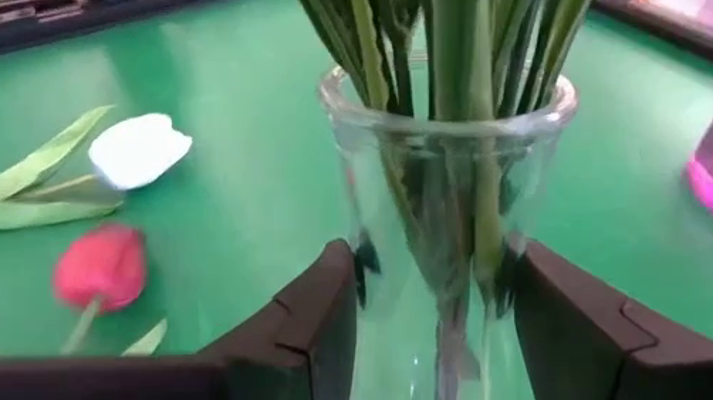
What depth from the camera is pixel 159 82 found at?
1.168 feet

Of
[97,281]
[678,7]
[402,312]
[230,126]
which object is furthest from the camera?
[678,7]

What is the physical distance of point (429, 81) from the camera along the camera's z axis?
74 millimetres

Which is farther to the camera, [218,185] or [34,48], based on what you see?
[34,48]

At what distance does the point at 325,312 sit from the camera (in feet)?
0.231

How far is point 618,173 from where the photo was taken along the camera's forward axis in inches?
10.65

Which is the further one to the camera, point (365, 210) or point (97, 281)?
point (97, 281)

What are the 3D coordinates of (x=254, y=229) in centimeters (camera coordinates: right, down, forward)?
(-5.4, 1.6, 25.3)

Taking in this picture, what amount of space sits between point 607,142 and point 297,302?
0.926 feet

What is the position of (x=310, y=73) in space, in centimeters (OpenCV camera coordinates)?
(-3.6, -10.0, 36.1)

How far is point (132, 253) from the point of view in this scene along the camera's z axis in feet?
0.718

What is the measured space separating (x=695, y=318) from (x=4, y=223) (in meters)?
0.350

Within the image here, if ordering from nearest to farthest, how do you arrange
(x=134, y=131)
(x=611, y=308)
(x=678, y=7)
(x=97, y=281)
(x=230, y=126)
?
(x=611, y=308) → (x=97, y=281) → (x=134, y=131) → (x=230, y=126) → (x=678, y=7)

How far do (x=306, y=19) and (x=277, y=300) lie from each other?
1.295 ft

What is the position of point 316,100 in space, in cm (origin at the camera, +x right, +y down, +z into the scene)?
(-2.9, -7.3, 33.6)

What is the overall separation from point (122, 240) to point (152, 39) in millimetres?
252

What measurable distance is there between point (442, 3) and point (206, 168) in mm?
247

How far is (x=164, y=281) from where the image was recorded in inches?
9.16

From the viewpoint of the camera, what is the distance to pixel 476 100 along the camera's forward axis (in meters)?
0.071

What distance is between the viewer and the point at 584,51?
0.370m

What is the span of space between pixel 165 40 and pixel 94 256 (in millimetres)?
255

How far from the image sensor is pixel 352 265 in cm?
9.2

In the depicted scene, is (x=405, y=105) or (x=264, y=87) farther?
(x=264, y=87)
